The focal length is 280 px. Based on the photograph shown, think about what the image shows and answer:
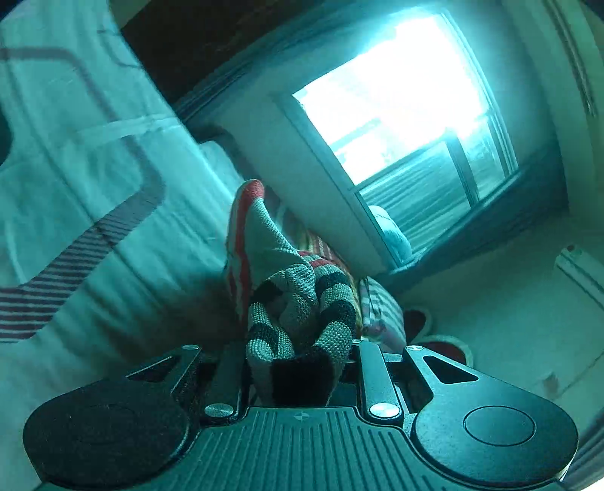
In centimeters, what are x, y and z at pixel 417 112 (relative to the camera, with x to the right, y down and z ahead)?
(84.2, -111.0, 174.5)

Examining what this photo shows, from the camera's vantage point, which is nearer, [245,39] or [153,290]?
[153,290]

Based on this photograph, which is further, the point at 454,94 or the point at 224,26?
the point at 454,94

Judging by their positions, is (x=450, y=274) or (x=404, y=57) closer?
(x=404, y=57)

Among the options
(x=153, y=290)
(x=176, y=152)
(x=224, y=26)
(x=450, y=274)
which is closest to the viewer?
(x=153, y=290)

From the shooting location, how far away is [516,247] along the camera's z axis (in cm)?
197.4

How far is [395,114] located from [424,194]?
5.865 feet

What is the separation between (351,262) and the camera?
2.15m

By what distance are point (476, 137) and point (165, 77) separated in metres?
2.45

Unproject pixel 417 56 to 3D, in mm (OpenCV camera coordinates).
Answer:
(804, -1454, 1470)

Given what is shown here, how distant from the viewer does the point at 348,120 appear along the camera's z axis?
1799 mm

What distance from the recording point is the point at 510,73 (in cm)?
136.9

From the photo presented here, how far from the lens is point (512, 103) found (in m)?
1.53

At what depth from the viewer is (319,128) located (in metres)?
1.82

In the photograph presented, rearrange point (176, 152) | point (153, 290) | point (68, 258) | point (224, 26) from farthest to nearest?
point (224, 26) > point (176, 152) > point (153, 290) > point (68, 258)

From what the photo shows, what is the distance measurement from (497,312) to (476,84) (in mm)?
1753

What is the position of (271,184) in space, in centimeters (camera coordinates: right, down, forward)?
(-20.8, -52.1, 181.1)

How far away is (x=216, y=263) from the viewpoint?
27.7 centimetres

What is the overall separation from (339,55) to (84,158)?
1820mm

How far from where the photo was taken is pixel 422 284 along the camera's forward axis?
221.1cm

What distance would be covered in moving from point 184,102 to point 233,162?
538mm

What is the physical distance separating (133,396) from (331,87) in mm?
2017

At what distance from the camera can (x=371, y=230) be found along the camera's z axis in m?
2.06
